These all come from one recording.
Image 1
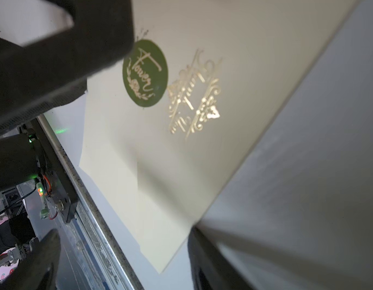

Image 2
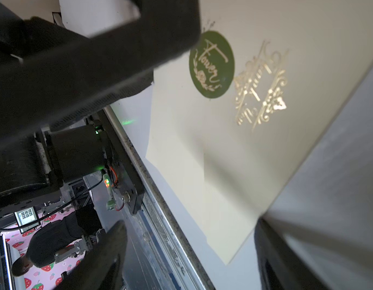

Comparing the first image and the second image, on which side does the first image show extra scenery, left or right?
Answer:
right
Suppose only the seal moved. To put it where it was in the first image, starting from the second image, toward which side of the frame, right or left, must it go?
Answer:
left
